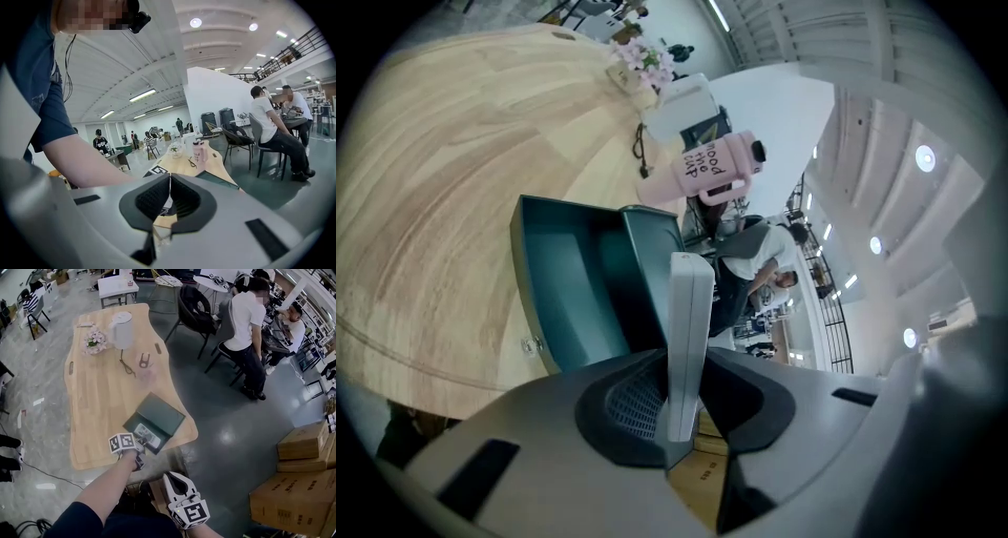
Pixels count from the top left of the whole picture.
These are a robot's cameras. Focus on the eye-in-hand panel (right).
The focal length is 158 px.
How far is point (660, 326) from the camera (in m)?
0.208
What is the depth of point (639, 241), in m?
0.205
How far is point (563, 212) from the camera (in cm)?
14.0
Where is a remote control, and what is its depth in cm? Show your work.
Pixel: (691, 314)
Opposite edges: (667, 346), (706, 348)
Apparent size = √((706 - 667)² + (348 - 346)²) = 39 px
True size ≈ 2.0 cm
Distance = focal length · true size / apparent size = 158 · 2.0 / 39 = 8.1 cm
